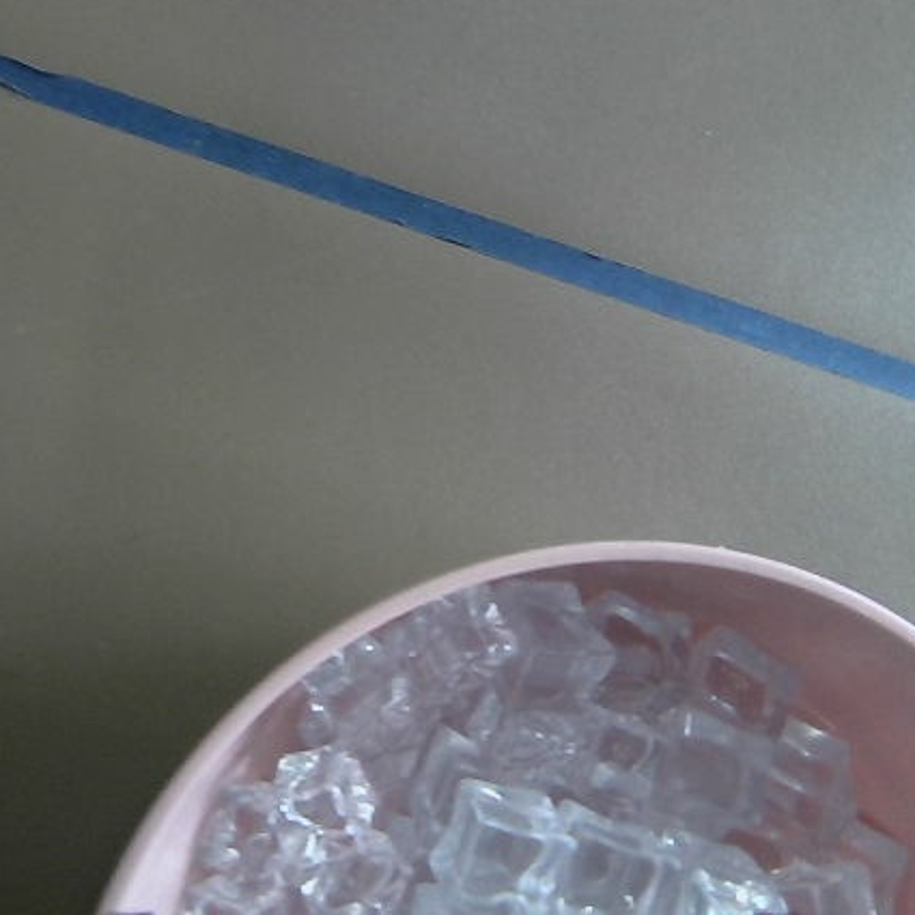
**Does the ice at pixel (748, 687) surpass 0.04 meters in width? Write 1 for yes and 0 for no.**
0

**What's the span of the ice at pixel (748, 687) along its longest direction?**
It comes to about 0.026 meters.

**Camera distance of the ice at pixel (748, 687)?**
It's roughly 0.238 meters from the lens.

